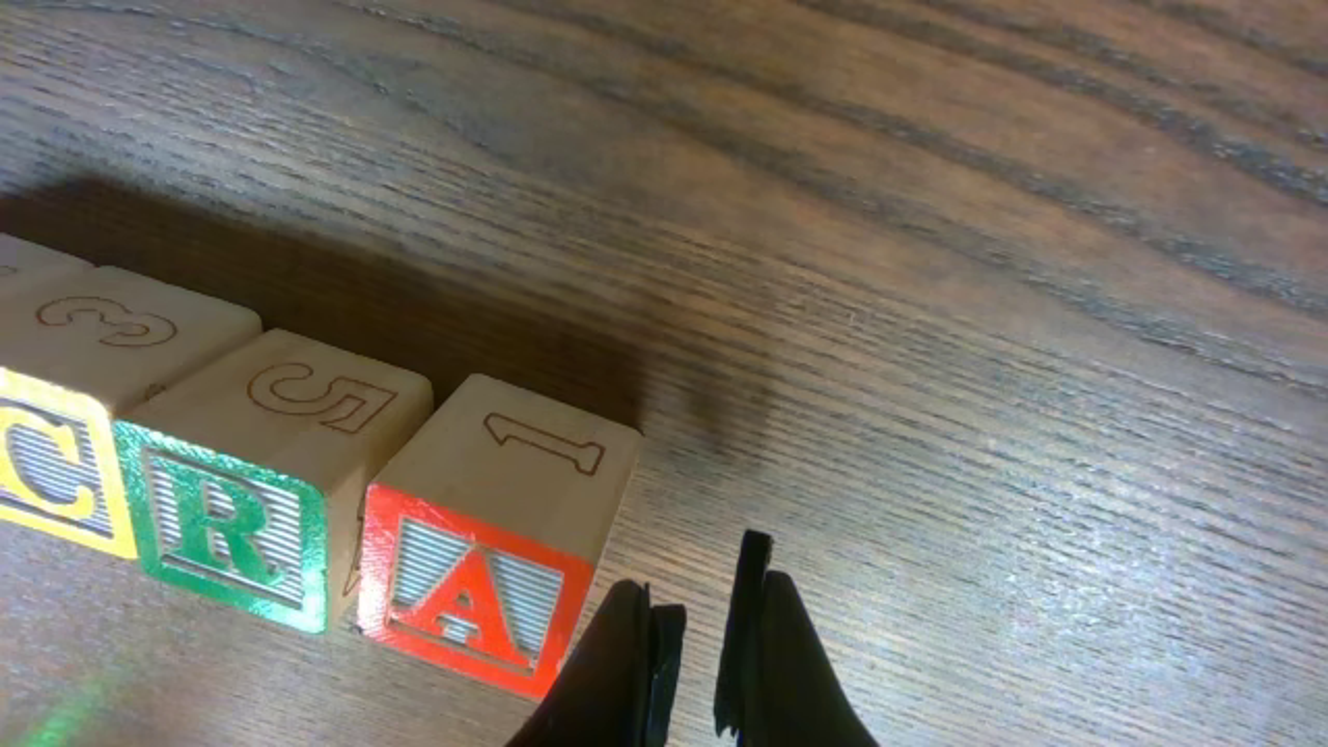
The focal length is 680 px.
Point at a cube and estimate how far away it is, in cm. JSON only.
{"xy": [108, 333], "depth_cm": 9.7}
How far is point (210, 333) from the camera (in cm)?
10.3
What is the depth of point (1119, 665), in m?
0.112
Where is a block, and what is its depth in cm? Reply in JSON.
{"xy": [494, 496], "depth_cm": 8.9}
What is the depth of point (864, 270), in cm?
9.0
